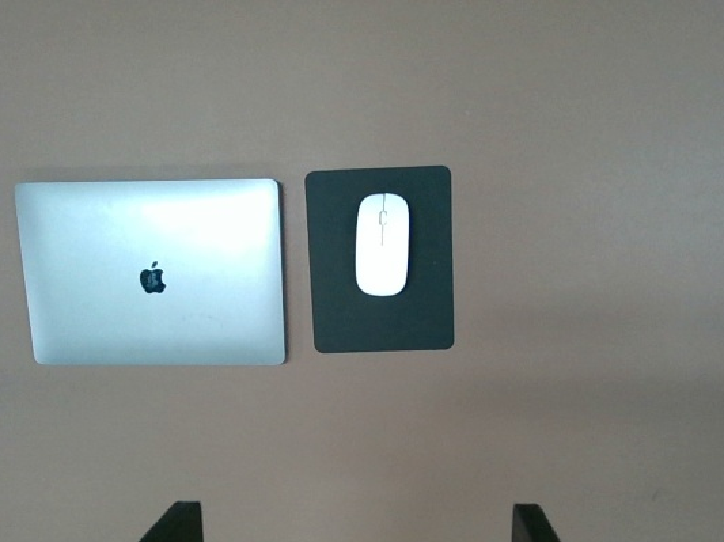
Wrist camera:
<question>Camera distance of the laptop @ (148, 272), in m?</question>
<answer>0.606 meters.</answer>
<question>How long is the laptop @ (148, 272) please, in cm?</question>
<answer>30.4 centimeters.</answer>
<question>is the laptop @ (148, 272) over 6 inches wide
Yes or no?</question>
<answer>Yes.</answer>
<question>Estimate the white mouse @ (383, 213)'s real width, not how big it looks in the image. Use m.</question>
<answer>0.057 meters.</answer>
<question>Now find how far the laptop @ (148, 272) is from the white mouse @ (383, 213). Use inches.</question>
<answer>11.0 inches.</answer>
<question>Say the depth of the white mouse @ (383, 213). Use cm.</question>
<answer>58.3 centimeters.</answer>
